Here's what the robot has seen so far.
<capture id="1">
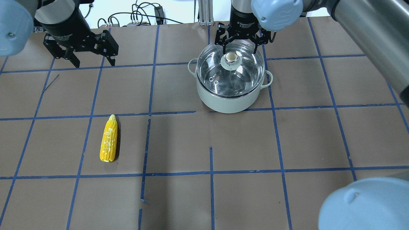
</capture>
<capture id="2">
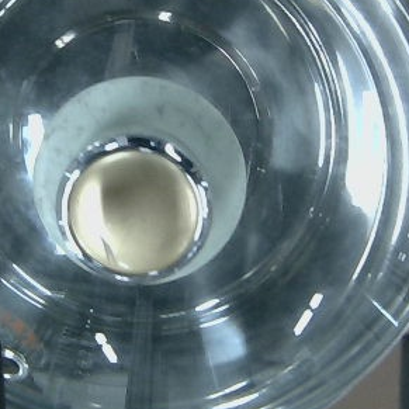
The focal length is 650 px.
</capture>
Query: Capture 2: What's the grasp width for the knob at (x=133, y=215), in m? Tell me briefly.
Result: 0.068 m
